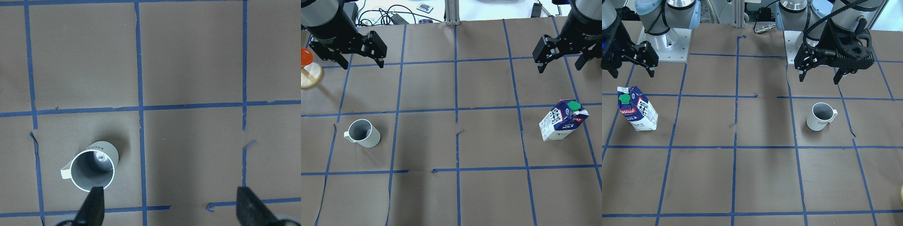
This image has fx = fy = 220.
Left or right of the gripper: the cup at (93, 168)? Answer in a sentence.
In the photo, the cup at (93, 168) is found to the left of the gripper.
I'd like the distance from the camera to the cup at (93, 168). Answer in a sentence.
By my estimate, the cup at (93, 168) is 502 millimeters from the camera.
